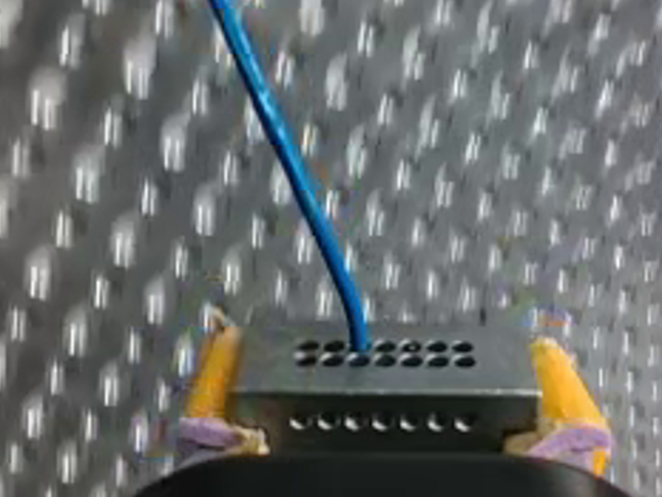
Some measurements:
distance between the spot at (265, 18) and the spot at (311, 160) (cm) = 3.7
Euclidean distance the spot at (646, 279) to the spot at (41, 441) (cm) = 18.4
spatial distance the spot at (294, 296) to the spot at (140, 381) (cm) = 4.5
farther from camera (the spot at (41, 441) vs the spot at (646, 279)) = spot at (646, 279)
